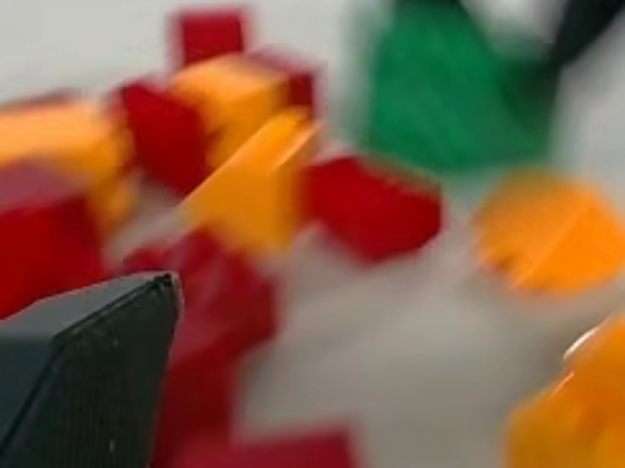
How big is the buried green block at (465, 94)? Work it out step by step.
Actual size ≈ 4.2 cm
Edge pixels: (363, 71), (553, 115)
Size in pixels = sqrt((553 - 363)^2 + (115 - 71)^2) = 195 px
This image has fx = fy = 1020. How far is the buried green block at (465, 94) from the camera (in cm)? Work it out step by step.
Depth = focal length * actual size / size in pixels = 1020 * 4.2 / 195 = 22.0 cm
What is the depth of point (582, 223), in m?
0.277
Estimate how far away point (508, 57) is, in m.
0.219
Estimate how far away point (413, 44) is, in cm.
21.9
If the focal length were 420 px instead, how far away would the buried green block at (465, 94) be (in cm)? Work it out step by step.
Depth = focal length * actual size / size in pixels = 420 * 4.2 / 195 = 9.0 cm
